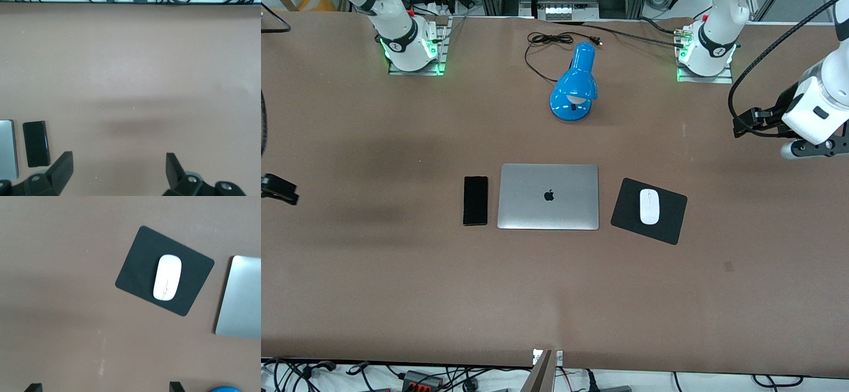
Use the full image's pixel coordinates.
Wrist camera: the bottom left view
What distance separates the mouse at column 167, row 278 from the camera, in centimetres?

Somewhere near 52.9 centimetres.

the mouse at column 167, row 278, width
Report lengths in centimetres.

My estimate is 5.8 centimetres.

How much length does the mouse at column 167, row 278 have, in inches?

Best guess, 4.5 inches.

